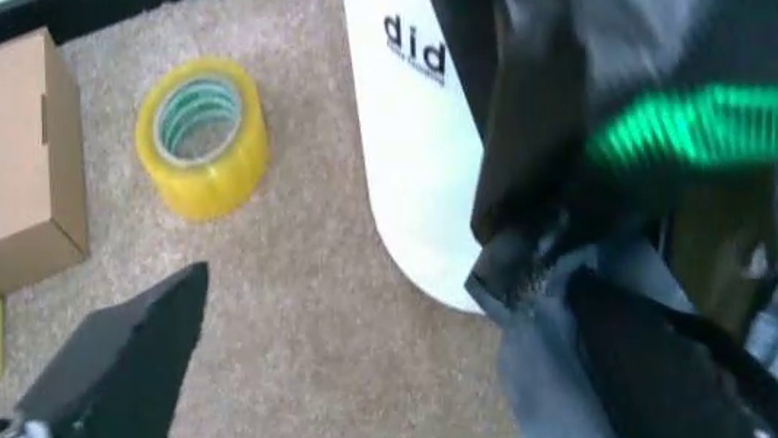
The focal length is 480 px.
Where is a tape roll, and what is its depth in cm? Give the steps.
Location: (208, 89)
Endpoints: (137, 152), (264, 126)
Size in the image = sqrt((264 - 137)^2 + (152 - 126)^2) = 130 px
True size: about 12.0 cm
Distance = focal length * true size / size in the image = 480 * 12.0 / 130 = 44.3 cm
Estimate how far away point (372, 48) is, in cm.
27.2
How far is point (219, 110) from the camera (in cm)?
49.5
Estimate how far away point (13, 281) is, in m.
0.439
